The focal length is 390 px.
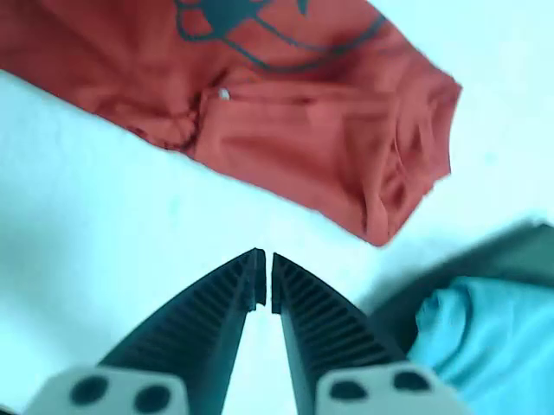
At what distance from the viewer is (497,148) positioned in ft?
0.824

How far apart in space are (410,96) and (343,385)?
18.7cm

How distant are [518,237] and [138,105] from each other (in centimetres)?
25.3

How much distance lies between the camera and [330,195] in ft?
0.771

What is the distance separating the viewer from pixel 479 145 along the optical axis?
250mm

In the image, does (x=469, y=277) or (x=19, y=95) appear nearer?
(x=19, y=95)

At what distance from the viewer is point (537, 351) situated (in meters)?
0.244

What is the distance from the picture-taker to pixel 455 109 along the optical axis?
23.1cm

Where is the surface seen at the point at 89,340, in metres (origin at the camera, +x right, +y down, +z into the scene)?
(-0.131, 0.088, 0.261)

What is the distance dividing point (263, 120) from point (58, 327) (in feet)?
0.625

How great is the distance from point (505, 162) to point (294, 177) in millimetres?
140

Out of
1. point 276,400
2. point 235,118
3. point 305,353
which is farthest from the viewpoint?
point 276,400

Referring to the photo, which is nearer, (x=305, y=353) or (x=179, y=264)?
(x=305, y=353)

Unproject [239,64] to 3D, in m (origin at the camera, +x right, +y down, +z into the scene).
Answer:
(-0.026, -0.081, 0.222)

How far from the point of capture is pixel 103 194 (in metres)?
0.239

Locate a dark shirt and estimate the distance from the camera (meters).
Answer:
[493,254], 0.260 meters

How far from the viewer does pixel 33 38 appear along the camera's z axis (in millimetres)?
213

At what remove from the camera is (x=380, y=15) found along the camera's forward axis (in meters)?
0.223

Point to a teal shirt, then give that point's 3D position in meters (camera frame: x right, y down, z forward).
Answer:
[484,345], at (0.115, 0.080, 0.227)
